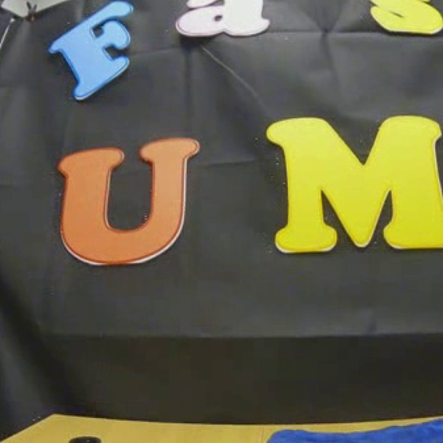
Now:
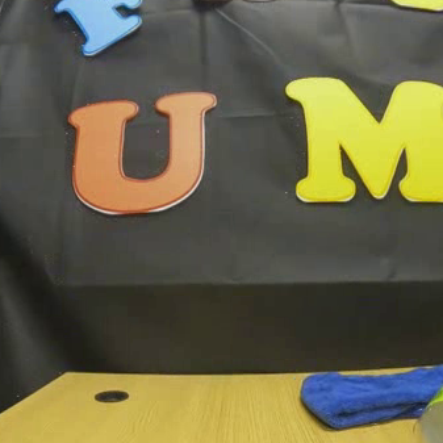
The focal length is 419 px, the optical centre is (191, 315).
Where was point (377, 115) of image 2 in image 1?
[362, 156]
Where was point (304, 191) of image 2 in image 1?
[283, 241]
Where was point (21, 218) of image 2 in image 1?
[13, 265]
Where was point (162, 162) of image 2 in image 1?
[144, 212]
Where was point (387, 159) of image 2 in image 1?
[371, 204]
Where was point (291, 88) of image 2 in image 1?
[272, 131]
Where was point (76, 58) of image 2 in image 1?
[68, 102]
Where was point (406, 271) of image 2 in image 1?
[389, 322]
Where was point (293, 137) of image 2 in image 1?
[274, 183]
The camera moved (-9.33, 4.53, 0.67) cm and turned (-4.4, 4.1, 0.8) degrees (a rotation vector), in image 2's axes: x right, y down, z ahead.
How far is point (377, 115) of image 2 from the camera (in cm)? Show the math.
Match in image 1: (362, 156)
Lens distortion: too large to triangulate
Depth by eye ≈ 66.5 cm
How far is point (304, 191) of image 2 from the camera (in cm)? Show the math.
Match in image 1: (283, 241)
Lens distortion: too large to triangulate
Depth by eye ≈ 70.4 cm
